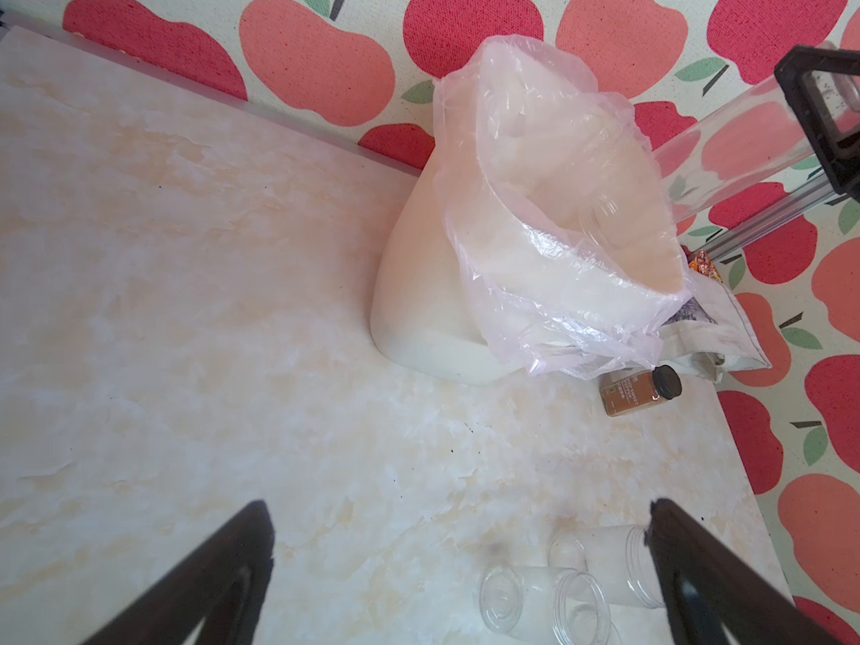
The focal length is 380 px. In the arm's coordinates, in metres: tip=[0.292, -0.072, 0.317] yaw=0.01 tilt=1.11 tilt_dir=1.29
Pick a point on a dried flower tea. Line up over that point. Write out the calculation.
Dried flower tea: at (826, 86)
Going straight down, the gripper lands at: (276, 546)
Gap right in the picture ≈ 0.167 m
Gap up in the picture ≈ 0.183 m
Picture right, in the arm's axes = (cos(yaw), sin(yaw)) = (cos(0.01), sin(0.01)) = (1.000, 0.010)
Picture up, in the arm's axes = (-sin(yaw), cos(yaw)) = (-0.010, 1.000)
Move = gap right × picture right + gap up × picture up = 0.167 × (1.000, 0.010) + 0.183 × (-0.010, 1.000) = (0.165, 0.185) m
Target = tip + move = (0.292, -0.072) + (0.165, 0.185) = (0.457, 0.113) m
Length of the move = √(0.165² + 0.185²) = 0.248 m
Already lined up (within 0.02 m)? 0.248 ≥ 0.02, so no
